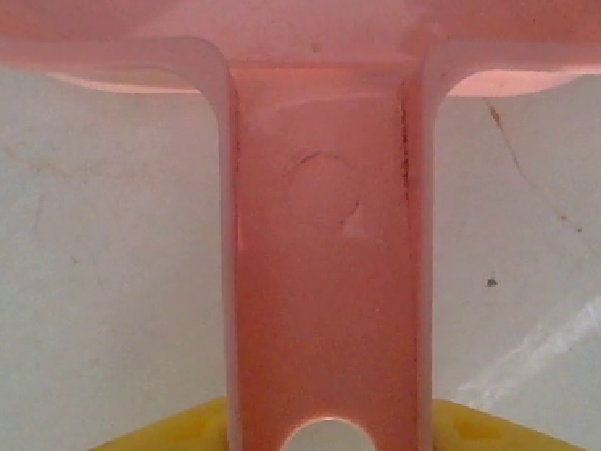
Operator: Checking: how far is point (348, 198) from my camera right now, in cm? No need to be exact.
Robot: 8 cm
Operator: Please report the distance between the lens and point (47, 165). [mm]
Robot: 111 mm
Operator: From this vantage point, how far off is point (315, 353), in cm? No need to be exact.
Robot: 8 cm
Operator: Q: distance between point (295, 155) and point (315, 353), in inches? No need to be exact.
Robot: 1 in
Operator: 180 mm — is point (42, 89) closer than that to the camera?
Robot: Yes
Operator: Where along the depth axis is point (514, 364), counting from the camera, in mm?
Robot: 120 mm
